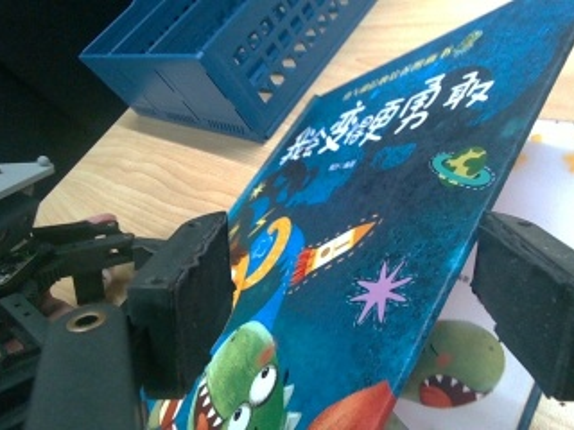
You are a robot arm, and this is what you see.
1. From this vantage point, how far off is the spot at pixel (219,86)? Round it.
30 cm
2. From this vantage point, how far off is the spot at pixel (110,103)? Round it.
115 cm
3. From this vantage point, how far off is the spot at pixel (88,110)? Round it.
112 cm
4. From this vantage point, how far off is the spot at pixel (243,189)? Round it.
31 cm
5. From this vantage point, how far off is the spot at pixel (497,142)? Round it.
11 cm
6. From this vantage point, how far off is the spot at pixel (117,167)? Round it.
45 cm
